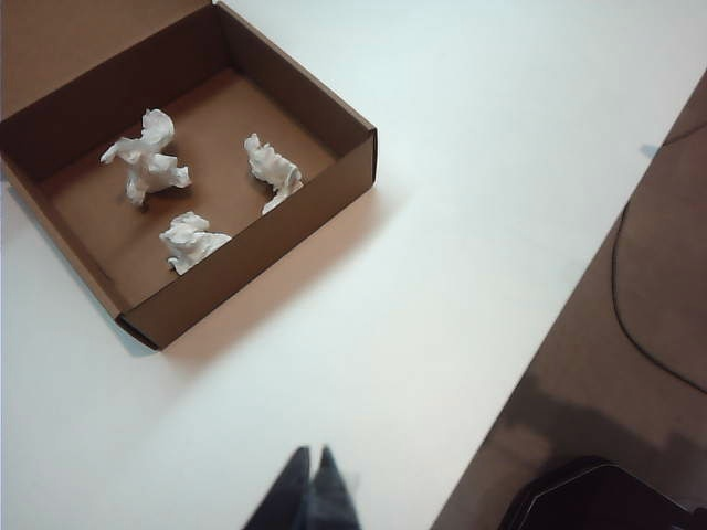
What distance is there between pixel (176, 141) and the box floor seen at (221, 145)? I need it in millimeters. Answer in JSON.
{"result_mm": 38}
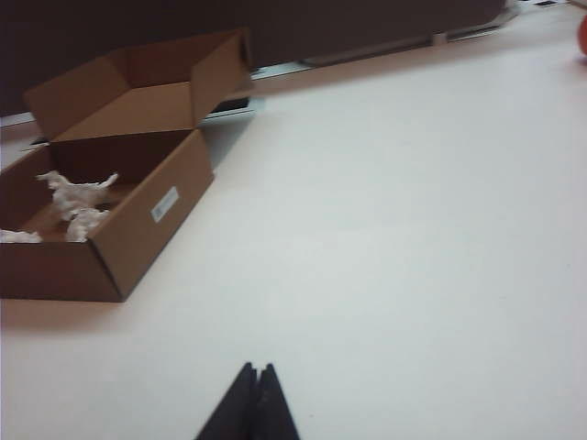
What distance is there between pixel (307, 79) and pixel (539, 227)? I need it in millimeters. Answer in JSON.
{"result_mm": 485}
